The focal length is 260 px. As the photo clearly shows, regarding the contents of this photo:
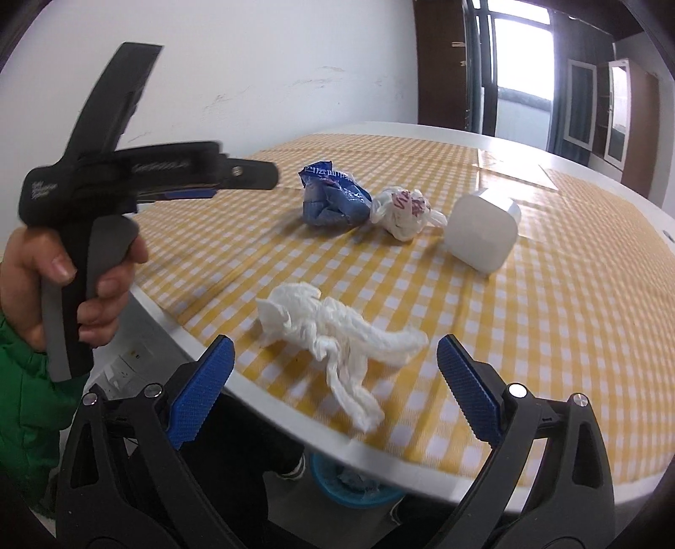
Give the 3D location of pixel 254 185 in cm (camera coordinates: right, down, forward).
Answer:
(-5.0, -5.1, 14.9)

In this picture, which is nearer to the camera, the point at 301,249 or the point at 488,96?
the point at 301,249

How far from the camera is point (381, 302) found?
0.195 metres

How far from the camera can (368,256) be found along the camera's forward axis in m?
0.241

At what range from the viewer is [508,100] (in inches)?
88.35

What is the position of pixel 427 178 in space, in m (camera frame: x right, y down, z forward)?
(0.159, -0.154, 0.407)

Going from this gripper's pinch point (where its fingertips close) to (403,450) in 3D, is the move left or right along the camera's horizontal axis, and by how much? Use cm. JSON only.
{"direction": "right", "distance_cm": 3.4}

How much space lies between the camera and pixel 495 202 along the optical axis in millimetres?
182

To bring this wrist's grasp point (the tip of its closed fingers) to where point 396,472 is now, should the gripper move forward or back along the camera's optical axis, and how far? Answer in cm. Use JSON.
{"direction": "back", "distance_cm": 3.1}

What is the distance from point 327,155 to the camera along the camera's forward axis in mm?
567

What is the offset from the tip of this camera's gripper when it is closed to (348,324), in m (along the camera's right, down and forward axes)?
(0.006, -0.004, 0.019)

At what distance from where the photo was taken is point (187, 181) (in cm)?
10.4

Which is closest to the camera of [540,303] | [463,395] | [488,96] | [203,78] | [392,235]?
[463,395]

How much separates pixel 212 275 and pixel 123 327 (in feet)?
1.753

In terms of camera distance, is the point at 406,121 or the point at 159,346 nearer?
the point at 159,346

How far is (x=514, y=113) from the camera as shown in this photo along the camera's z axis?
2301 mm

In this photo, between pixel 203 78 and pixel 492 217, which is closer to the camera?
pixel 492 217

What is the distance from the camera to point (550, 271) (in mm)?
201

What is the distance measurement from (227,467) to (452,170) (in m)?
0.637

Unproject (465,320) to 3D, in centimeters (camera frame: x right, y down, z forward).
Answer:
(9.5, 3.8, 17.1)

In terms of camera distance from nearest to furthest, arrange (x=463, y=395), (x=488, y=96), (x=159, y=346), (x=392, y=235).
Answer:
(x=463, y=395), (x=392, y=235), (x=159, y=346), (x=488, y=96)

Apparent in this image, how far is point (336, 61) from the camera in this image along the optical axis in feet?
2.931

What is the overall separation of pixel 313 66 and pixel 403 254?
982 millimetres

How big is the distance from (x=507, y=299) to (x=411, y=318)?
0.089m

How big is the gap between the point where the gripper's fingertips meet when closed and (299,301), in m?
0.039

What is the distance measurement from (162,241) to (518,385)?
15.72 inches

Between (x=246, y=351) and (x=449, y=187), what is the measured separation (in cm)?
37.1
